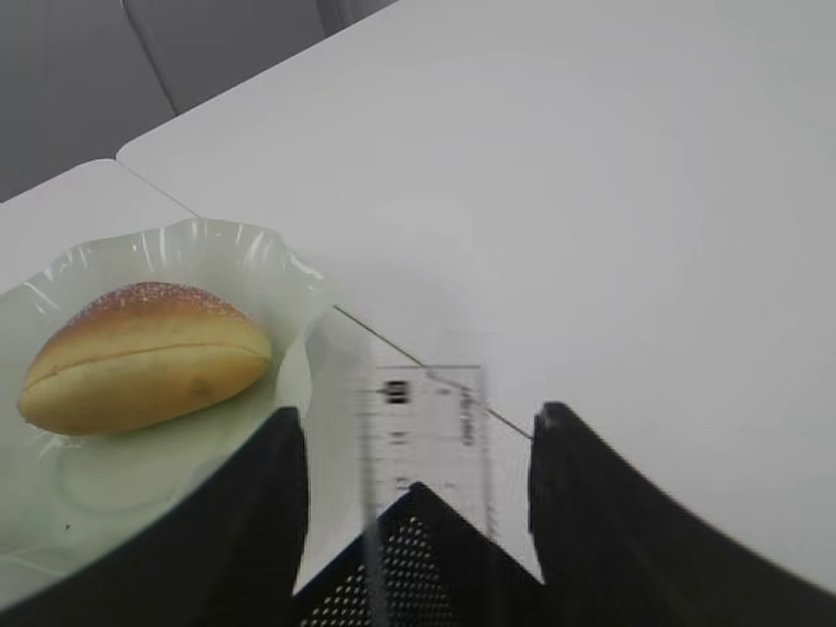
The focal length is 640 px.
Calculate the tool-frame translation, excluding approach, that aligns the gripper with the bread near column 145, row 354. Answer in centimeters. The alignment correction needed for the bread near column 145, row 354 in the gripper's frame is 12.2 centimeters left and 7.8 centimeters down.
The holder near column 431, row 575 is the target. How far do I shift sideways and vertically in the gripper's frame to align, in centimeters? Move the gripper 0.5 centimeters right and 6.2 centimeters down.
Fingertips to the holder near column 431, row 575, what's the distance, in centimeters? The gap is 6.5 centimeters.
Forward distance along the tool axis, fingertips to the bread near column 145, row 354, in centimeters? Around 16.3 centimeters to go.
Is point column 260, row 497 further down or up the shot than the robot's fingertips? Point column 260, row 497 is further down in the shot.
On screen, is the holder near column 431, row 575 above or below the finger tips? In the 2D image, the holder near column 431, row 575 is below the finger tips.
